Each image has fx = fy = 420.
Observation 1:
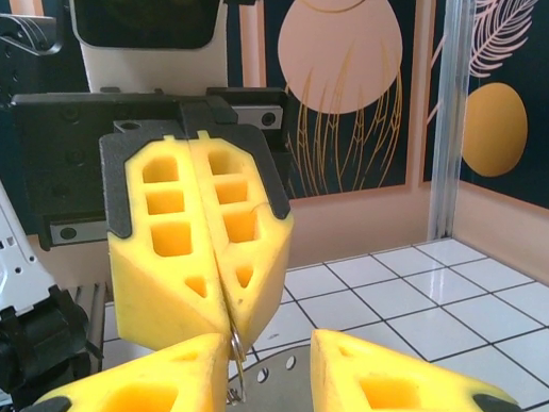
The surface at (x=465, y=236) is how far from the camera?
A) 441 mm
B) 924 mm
B
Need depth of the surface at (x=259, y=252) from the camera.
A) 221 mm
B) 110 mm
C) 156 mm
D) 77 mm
B
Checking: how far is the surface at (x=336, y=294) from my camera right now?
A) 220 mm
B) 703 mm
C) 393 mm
B
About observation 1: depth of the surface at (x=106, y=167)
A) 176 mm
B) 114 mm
B
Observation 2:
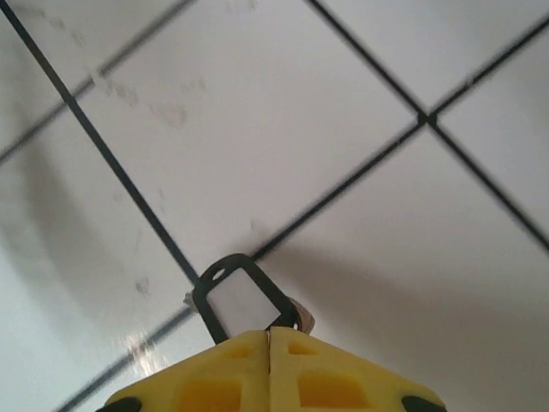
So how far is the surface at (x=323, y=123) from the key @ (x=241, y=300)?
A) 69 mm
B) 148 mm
A
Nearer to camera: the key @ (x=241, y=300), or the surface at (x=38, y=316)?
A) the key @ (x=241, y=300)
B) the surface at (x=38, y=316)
A
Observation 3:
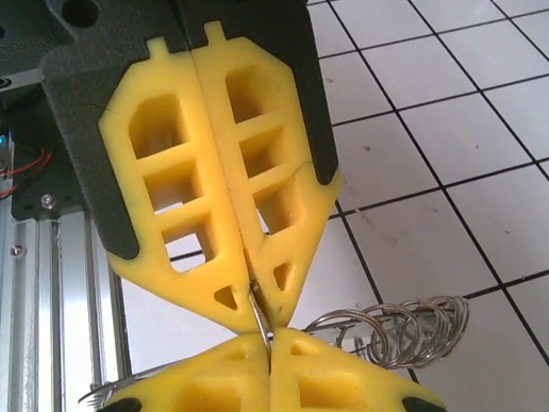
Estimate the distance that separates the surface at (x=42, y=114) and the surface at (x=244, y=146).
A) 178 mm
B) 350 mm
B
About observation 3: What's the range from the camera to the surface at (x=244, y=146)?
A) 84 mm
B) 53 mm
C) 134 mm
A
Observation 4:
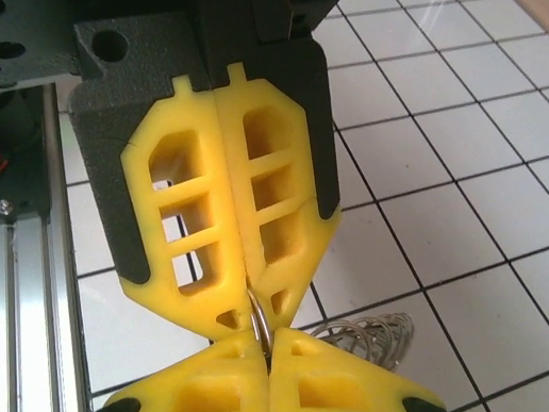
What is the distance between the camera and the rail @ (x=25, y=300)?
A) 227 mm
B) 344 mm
B
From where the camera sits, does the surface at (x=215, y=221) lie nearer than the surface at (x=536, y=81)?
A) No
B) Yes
B
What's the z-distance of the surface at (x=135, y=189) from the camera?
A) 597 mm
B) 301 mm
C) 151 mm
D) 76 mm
D
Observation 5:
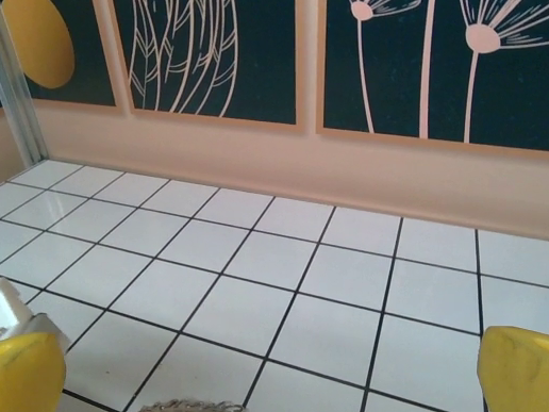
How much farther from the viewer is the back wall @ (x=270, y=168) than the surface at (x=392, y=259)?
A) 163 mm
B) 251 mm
A
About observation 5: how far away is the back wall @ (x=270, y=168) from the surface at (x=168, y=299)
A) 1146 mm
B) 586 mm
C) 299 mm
C
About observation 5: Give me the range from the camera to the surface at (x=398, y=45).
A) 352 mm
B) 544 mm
B
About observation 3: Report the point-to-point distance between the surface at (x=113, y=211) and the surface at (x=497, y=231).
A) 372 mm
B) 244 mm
A
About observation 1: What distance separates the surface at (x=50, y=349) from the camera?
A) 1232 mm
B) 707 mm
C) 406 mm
C
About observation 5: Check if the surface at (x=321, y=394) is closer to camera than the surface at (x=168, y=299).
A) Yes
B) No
A
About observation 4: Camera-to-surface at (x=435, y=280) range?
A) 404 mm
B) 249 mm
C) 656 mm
A
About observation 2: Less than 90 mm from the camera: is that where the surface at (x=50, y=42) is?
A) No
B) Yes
A
